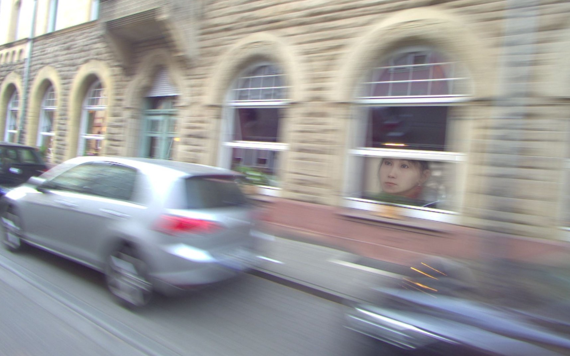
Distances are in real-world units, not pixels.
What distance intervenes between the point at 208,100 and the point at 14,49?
1183 cm

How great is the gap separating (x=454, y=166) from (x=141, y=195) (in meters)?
4.74

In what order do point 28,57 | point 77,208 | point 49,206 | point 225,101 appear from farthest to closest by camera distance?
point 28,57 > point 225,101 > point 49,206 > point 77,208

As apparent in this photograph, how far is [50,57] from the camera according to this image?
12.4m

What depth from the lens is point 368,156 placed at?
20.2 ft

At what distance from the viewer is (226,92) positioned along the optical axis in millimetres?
7939

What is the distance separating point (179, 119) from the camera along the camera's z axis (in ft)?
28.0

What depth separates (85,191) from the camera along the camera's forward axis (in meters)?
3.87

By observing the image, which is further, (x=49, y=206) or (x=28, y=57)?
(x=28, y=57)

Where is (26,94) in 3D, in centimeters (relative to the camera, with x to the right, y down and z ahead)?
(-1026, -319, 1339)

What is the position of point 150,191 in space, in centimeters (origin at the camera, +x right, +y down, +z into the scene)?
(-136, 13, 339)

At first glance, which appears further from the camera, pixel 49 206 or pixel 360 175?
pixel 360 175

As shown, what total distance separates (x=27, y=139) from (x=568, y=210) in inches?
654

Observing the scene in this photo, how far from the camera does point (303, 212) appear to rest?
6389 millimetres

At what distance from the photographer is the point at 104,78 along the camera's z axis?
34.1 ft

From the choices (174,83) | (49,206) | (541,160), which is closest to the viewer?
(49,206)

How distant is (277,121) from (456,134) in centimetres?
1128

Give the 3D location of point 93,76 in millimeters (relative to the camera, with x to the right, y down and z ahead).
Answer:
(-6231, -3169, 10901)

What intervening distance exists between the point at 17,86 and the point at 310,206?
14.6m

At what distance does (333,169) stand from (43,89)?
1277cm

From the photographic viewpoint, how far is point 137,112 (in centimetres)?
965

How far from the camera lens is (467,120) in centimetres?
503

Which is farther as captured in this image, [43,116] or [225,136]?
[43,116]
